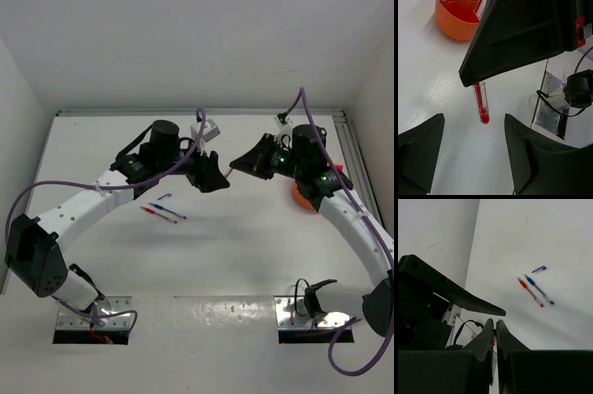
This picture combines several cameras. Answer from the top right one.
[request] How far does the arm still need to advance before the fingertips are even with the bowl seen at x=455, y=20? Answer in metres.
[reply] 0.31 metres
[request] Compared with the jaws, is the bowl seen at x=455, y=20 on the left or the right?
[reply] Left
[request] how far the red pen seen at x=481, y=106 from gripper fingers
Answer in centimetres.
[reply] 2 centimetres
